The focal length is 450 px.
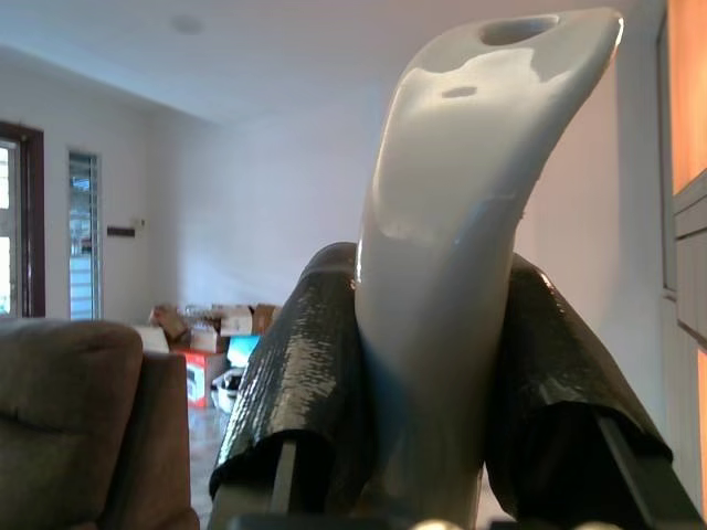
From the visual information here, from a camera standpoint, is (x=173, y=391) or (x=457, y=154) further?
(x=173, y=391)

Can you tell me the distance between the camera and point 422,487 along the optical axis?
6.6 cm

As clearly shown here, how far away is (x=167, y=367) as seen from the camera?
1.026m

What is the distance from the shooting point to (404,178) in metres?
0.062

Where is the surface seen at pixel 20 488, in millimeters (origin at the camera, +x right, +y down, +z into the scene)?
(-641, 439, 863)

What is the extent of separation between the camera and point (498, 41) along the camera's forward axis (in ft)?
0.224

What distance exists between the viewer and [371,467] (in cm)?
6.5

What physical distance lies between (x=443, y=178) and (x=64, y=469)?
1078 millimetres

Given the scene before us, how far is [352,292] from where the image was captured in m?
0.069

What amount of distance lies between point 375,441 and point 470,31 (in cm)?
6.6

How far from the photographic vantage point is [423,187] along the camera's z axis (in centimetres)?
6.1

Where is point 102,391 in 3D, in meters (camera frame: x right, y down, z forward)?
(-0.517, 0.271, 0.915)

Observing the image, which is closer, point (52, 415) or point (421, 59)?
point (421, 59)

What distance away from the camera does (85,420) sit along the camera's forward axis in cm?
89.7

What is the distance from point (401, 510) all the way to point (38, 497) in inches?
42.53

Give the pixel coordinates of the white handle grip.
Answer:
[464,266]

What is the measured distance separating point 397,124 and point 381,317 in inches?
1.09
